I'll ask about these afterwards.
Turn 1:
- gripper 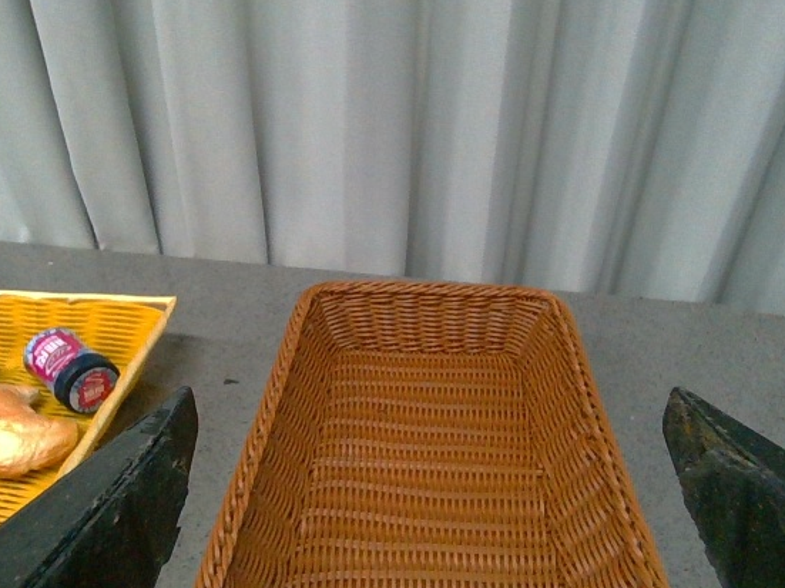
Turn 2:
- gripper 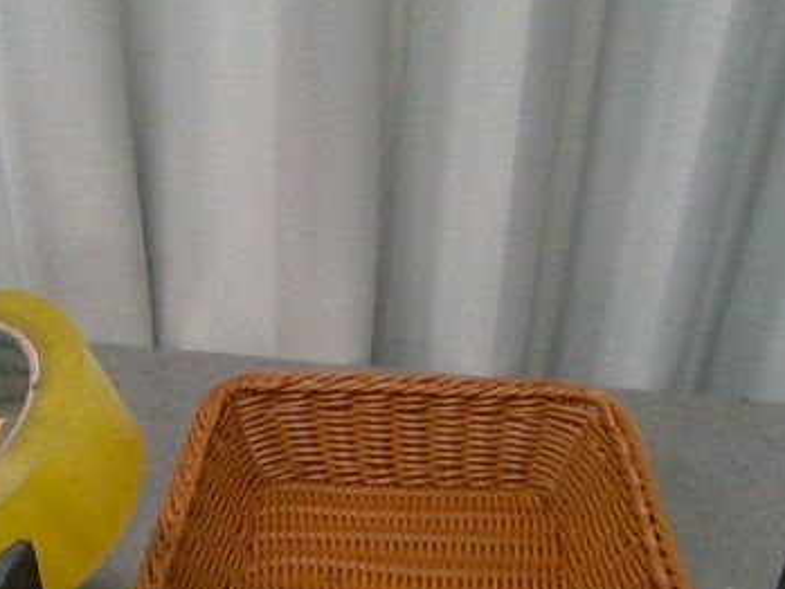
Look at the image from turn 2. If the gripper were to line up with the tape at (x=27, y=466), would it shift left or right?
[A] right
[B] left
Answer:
B
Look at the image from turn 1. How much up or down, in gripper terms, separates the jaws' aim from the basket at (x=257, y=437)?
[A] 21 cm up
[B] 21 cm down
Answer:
B
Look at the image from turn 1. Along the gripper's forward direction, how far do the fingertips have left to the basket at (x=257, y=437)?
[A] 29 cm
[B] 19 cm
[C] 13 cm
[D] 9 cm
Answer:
B
